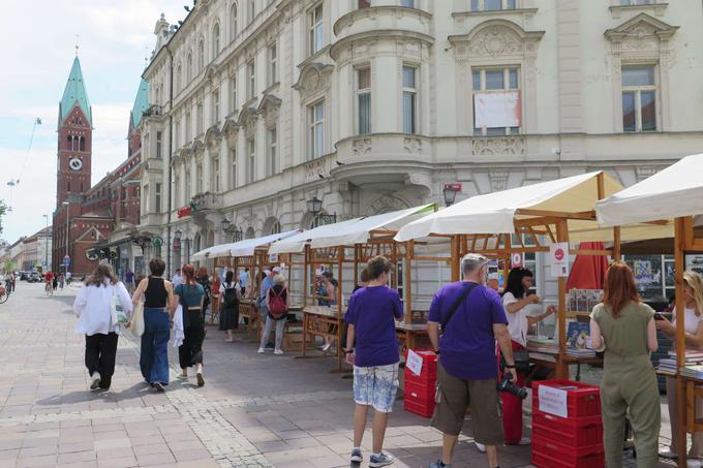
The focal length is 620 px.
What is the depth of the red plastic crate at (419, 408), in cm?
743.4
